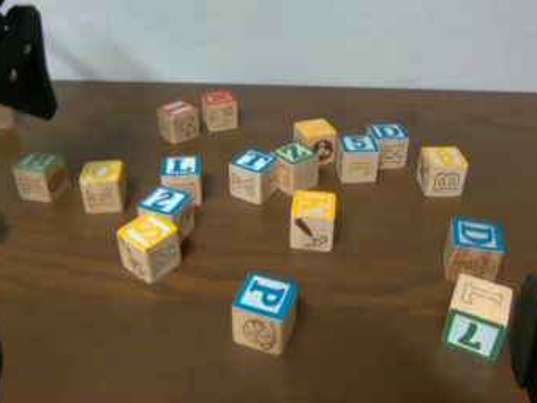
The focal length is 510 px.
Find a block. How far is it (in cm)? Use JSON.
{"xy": [266, 297], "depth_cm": 28.5}
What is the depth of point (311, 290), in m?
0.332
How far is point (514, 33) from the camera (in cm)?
56.7
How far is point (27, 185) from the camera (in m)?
0.413
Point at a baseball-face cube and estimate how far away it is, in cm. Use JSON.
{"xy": [147, 236], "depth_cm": 33.2}
